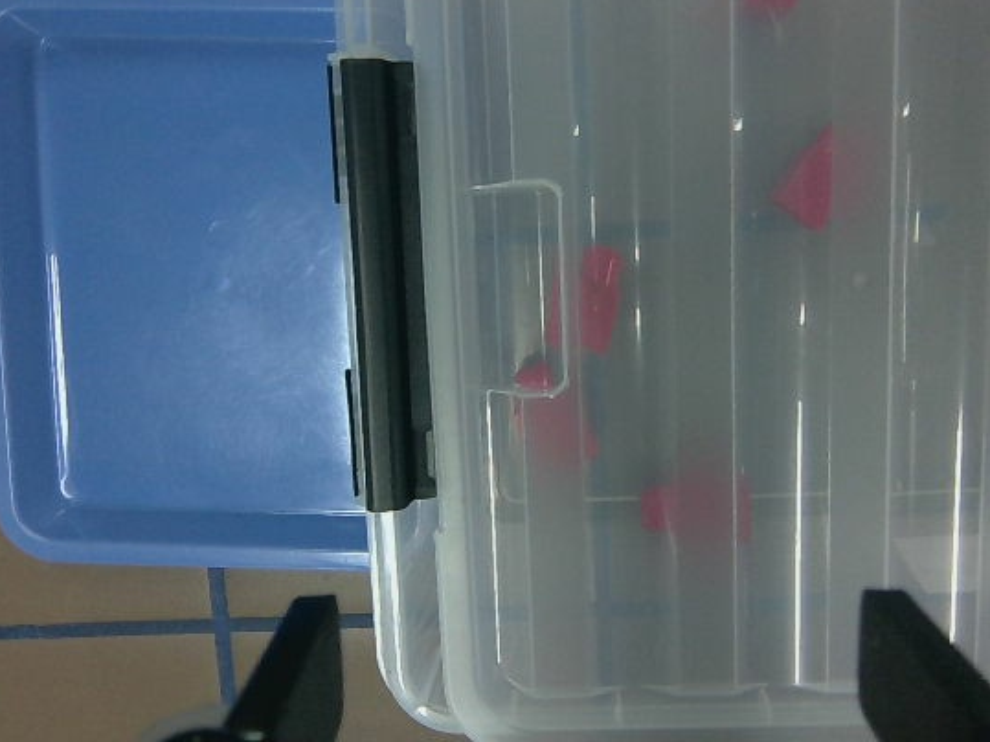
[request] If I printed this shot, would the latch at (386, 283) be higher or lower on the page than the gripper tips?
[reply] higher
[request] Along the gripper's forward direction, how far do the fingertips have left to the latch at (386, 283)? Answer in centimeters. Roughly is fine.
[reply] 17 centimeters
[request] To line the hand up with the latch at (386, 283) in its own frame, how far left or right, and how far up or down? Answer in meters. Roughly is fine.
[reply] 0.07 meters to the left, 0.05 meters up
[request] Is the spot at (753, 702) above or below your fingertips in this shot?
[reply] below
